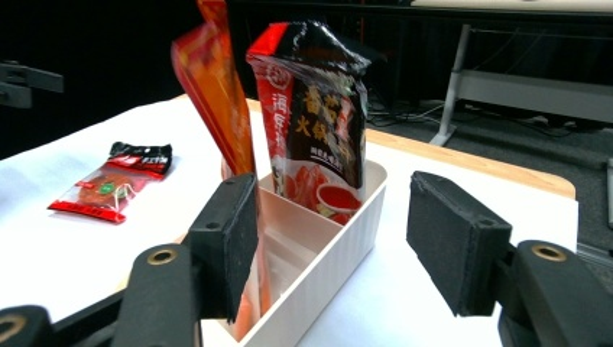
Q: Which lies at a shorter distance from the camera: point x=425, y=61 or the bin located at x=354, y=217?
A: The bin located at x=354, y=217
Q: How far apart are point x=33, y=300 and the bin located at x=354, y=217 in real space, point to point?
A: 32.1 centimeters
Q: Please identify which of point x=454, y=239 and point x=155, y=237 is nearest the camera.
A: Point x=454, y=239
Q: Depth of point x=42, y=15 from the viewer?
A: 103.9 centimeters
